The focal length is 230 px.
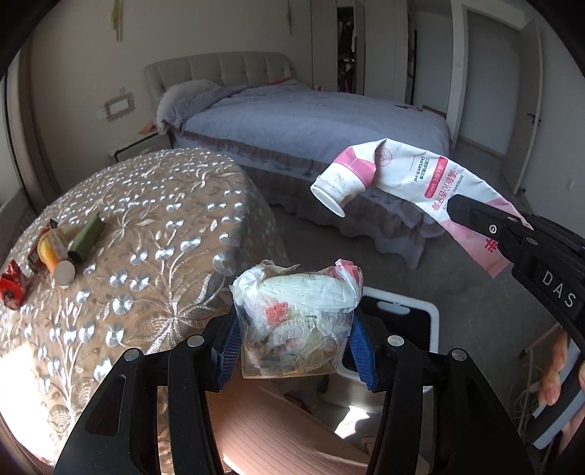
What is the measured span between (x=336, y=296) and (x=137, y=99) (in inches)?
86.37

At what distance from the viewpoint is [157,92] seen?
4.294 feet

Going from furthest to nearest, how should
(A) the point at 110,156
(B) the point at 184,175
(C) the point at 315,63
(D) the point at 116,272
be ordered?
(C) the point at 315,63 → (A) the point at 110,156 → (B) the point at 184,175 → (D) the point at 116,272

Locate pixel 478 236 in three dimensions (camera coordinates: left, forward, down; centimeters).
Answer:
(-12.5, 11.5, -0.6)

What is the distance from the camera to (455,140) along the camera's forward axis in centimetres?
219.7

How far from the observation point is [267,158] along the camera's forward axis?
1005 millimetres

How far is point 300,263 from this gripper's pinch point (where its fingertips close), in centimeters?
79.1

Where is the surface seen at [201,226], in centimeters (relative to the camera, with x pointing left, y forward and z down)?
(10.6, 24.2, -2.1)

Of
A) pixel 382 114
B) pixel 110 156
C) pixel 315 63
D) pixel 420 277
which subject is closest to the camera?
pixel 420 277

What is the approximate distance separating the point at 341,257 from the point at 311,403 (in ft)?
1.940

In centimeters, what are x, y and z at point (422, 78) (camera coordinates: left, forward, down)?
(-219.8, 257.8, -284.0)

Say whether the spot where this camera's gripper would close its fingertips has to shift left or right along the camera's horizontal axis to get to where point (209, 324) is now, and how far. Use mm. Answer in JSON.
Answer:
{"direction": "left", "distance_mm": 36}

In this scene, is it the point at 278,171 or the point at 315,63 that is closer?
the point at 278,171

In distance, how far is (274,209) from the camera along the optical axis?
1204 mm

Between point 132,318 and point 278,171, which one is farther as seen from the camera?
point 278,171

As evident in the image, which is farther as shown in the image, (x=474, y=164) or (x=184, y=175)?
(x=474, y=164)

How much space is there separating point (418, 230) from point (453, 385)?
0.771m

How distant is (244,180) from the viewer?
32.8 centimetres

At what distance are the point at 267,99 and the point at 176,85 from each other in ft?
2.680

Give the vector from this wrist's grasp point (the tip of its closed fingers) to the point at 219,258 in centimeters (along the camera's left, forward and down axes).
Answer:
(6.8, 6.9, -2.2)

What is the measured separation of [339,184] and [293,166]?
2.825ft

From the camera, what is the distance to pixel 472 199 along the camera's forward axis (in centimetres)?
10.3

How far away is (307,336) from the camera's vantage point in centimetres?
8.9

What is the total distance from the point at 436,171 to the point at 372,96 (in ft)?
11.132

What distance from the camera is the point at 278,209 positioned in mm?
1202

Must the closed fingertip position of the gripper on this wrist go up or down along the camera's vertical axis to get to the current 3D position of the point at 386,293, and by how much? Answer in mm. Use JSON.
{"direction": "down", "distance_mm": 73}

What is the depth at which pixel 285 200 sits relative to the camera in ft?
3.675
